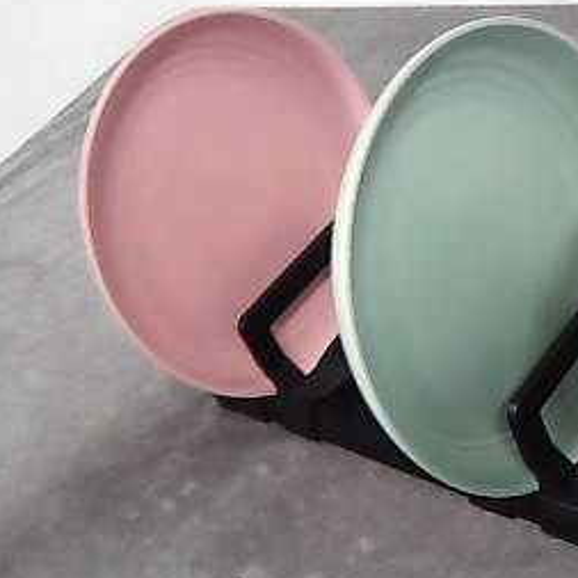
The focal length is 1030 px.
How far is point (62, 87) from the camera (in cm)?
136.0
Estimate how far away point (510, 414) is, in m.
0.43
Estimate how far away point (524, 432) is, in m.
0.44
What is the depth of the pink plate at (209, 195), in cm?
53.7
